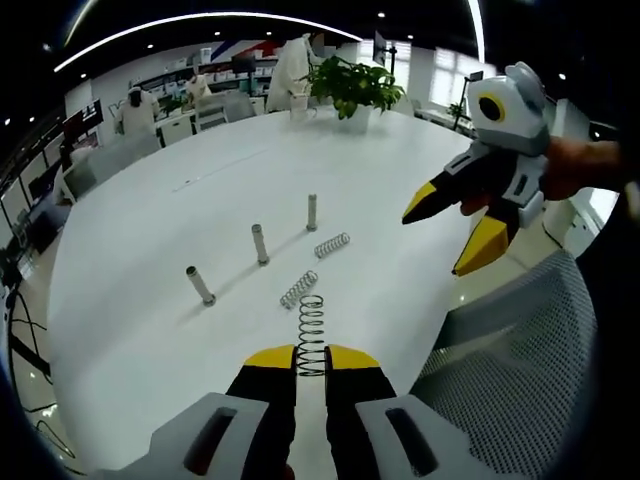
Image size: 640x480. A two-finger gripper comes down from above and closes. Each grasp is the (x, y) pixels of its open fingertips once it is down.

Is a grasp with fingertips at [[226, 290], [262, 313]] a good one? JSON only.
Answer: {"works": false, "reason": "misses"}

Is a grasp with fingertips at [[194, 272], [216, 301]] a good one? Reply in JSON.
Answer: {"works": true}

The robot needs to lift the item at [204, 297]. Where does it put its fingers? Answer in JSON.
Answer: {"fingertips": [[187, 309], [215, 268]]}

